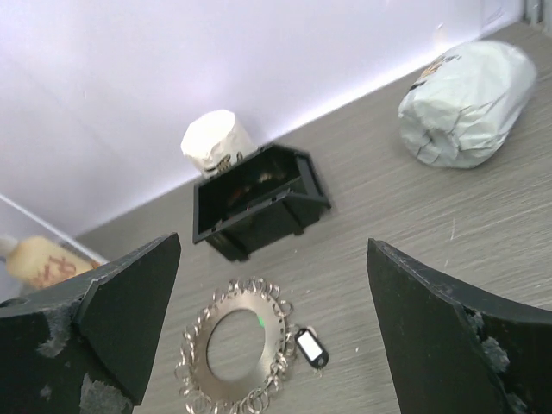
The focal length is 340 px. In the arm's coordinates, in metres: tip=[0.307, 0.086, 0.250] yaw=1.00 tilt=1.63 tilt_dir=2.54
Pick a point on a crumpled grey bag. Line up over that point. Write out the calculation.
Crumpled grey bag: at (466, 103)
Where the gripper would land: (405, 386)
Error right in the image ~ 0.141 m
Error up in the image ~ 0.220 m
Image right, in the arm's axes = (cos(yaw), sin(yaw)) = (cos(1.00), sin(1.00)) = (0.540, 0.841)
Image up, in the arm's axes = (-sin(yaw), cos(yaw)) = (-0.841, 0.540)
Move = error right * image right + error up * image up = 0.141 * (0.540, 0.841) + 0.220 * (-0.841, 0.540) = (-0.109, 0.237) m
Goal = tip + move = (0.307, 0.086) + (-0.109, 0.237) = (0.198, 0.323) m
Length of the move = sqrt((-0.109)**2 + 0.237**2) = 0.261 m
Lined up before moving (within 0.02 m)? 0.261 >= 0.02, so no
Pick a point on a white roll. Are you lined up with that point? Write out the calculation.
White roll: at (216, 142)
Where the gripper would land: (405, 386)
Error right in the image ~ -0.170 m
Error up in the image ~ 0.334 m
Image right, in the arm's axes = (cos(yaw), sin(yaw)) = (cos(1.00), sin(1.00)) = (0.540, 0.841)
Image up, in the arm's axes = (-sin(yaw), cos(yaw)) = (-0.841, 0.540)
Move = error right * image right + error up * image up = -0.170 * (0.540, 0.841) + 0.334 * (-0.841, 0.540) = (-0.373, 0.037) m
Goal = tip + move = (0.307, 0.086) + (-0.373, 0.037) = (-0.066, 0.123) m
Length of the move = sqrt((-0.373)**2 + 0.037**2) = 0.375 m
Lined up (within 0.02 m)? 0.375 >= 0.02, so no
